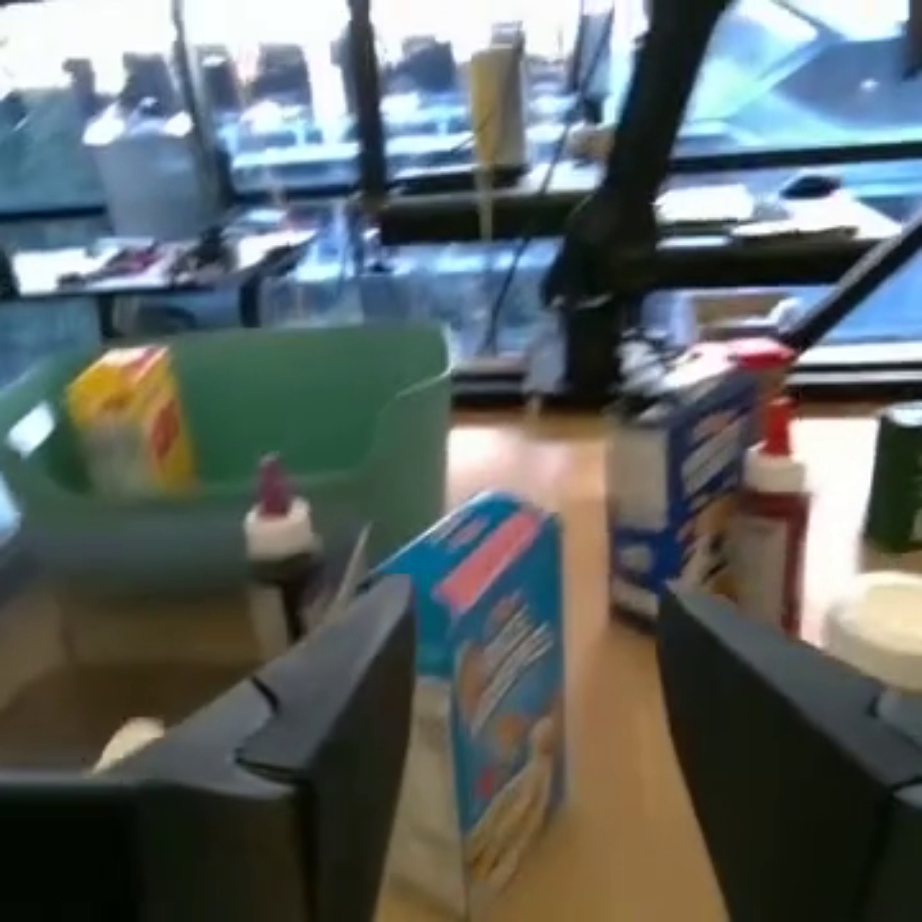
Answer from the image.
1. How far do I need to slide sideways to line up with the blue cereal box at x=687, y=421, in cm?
9.3 centimeters right
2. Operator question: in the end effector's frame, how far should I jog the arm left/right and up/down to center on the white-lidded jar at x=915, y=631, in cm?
11.9 centimeters right, 6.8 centimeters down
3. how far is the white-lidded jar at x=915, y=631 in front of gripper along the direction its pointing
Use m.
about 0.108 meters
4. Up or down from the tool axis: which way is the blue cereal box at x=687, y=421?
down
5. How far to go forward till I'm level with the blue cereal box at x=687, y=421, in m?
about 0.264 meters
